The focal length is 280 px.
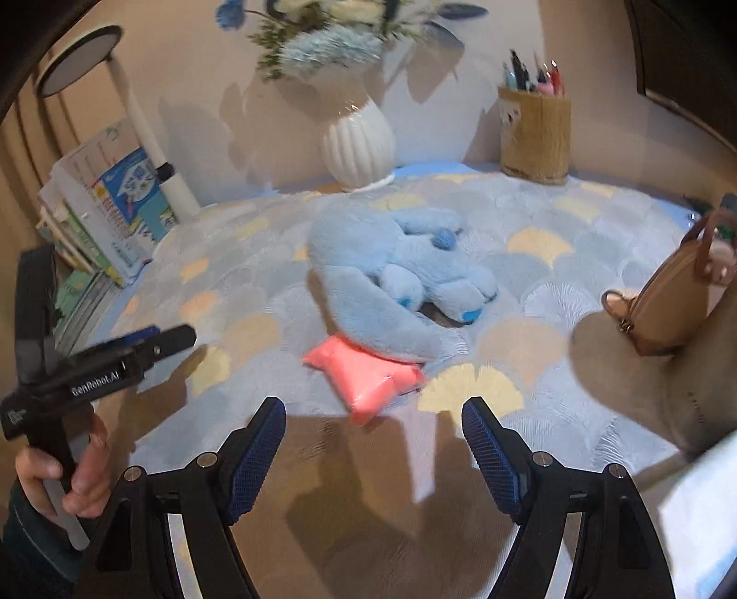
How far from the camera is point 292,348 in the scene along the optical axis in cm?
18.9

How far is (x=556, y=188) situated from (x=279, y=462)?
36.1 cm

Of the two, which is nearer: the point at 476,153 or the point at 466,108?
the point at 466,108

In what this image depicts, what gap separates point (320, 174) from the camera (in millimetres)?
400

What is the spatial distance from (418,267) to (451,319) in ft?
0.132

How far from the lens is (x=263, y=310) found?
22.1cm

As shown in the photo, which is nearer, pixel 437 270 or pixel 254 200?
pixel 437 270

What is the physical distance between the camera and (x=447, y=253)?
16.0 cm

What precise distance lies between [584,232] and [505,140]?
156mm

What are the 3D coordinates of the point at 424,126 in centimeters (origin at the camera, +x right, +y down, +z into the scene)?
(7.2, -27.1, 31.2)

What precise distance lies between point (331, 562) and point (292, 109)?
0.486 meters

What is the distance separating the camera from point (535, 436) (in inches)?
4.63

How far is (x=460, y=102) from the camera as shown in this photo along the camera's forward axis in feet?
0.892

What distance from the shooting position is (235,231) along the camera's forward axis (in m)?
0.336

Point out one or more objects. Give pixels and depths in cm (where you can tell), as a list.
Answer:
- lamp pole (152,152)
- tan handbag (672,299)
- woven pen holder (534,133): 21.6 cm
- patterned tablecloth (529,257): 19.0 cm
- light blue plush toy (395,276): 15.7 cm
- white ribbed vase (356,143): 26.4 cm

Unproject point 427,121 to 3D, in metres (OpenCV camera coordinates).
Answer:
(0.076, -0.276, 0.306)

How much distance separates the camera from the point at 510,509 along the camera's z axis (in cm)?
6.2
